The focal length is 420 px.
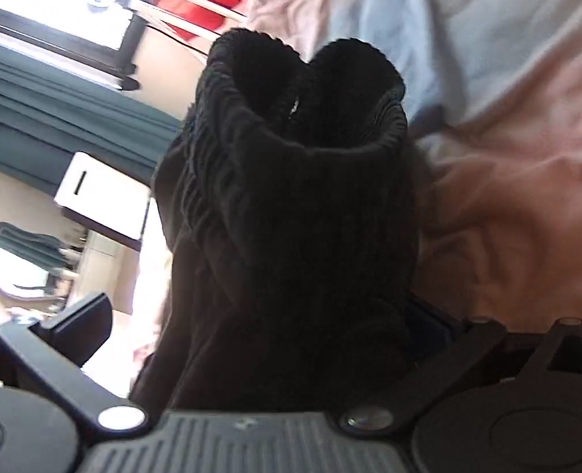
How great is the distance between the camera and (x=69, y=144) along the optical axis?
2092mm

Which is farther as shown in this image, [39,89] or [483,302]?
[39,89]

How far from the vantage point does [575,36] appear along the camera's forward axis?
0.151 metres

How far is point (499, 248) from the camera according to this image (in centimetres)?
17.7

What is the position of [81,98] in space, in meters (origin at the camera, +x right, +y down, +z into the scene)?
(-1.050, -0.685, 1.890)

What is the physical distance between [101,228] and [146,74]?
82.8cm

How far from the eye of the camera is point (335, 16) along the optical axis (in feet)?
1.402

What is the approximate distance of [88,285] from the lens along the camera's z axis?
167.9 cm

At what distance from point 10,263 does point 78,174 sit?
2.382 ft

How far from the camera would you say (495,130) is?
0.652 ft

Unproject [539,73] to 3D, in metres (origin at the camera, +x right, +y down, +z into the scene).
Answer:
(0.123, -0.075, 0.172)

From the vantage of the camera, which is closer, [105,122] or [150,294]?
[150,294]

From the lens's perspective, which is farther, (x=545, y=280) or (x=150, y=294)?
(x=150, y=294)

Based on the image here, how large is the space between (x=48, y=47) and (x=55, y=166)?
2.273 ft

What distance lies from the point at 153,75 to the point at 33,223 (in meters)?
1.095

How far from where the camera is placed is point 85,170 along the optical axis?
1.659 meters

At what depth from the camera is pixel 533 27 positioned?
178 millimetres

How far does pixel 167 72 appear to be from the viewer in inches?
75.30

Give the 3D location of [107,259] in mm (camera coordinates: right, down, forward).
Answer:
(-822, 117, 1811)

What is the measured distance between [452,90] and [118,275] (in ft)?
5.981

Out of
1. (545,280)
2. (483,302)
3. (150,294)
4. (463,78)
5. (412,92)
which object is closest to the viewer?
(545,280)

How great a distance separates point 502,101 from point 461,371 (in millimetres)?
169

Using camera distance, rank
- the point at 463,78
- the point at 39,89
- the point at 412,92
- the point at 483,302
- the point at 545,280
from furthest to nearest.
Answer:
the point at 39,89 > the point at 412,92 > the point at 463,78 > the point at 483,302 > the point at 545,280
